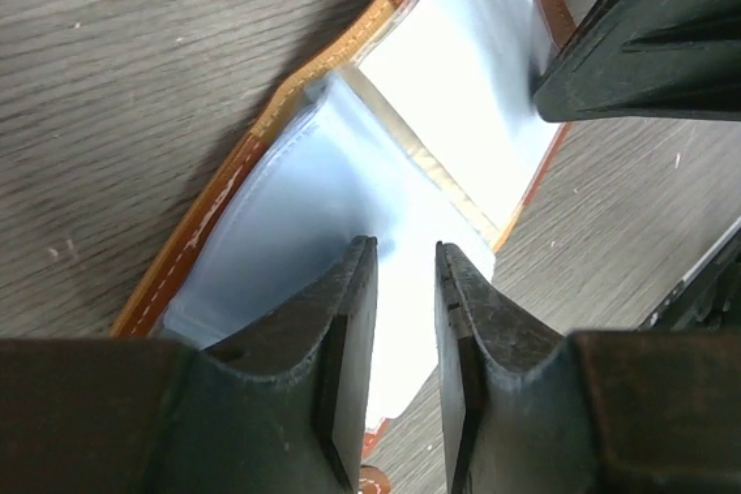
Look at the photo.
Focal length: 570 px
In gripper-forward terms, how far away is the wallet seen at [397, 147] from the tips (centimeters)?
roughly 2.3 centimeters
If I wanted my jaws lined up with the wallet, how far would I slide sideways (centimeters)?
left: 0.1 centimeters
